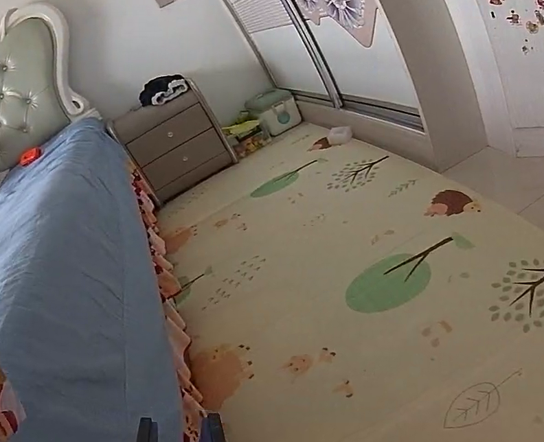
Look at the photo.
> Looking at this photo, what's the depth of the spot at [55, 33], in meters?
1.73 m
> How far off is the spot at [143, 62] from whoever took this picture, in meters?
2.01 m
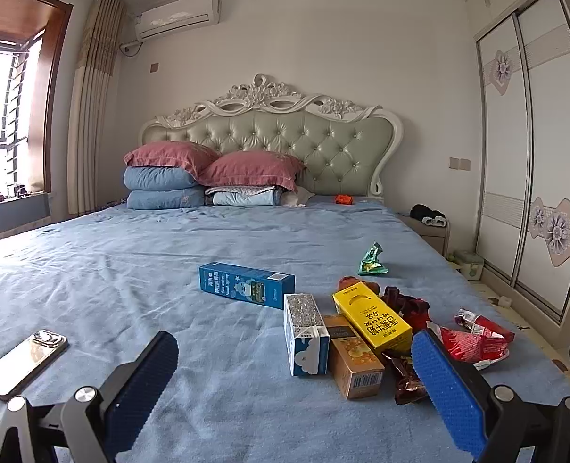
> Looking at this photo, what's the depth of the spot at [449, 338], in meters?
0.30 m
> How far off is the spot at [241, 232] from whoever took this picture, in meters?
1.01 m
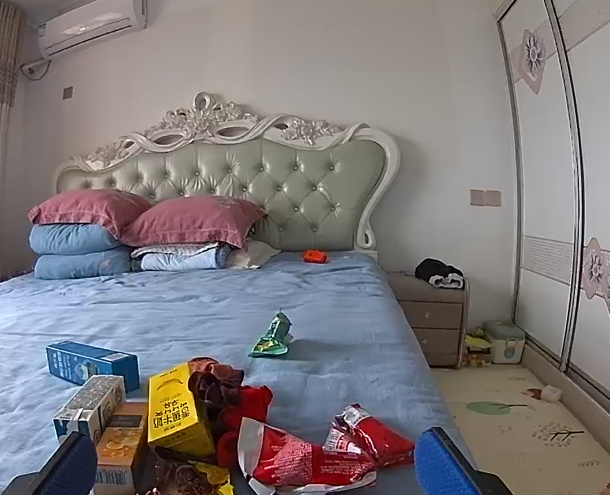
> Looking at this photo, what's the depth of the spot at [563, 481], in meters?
0.88 m
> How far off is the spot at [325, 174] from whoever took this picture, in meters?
2.11 m
